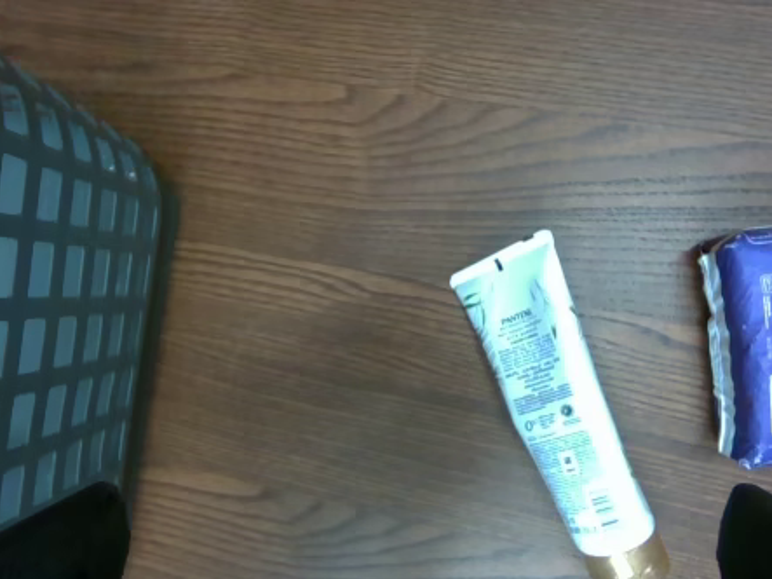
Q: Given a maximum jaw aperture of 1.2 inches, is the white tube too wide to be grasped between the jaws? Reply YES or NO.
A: YES
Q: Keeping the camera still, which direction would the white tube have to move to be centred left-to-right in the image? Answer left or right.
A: left
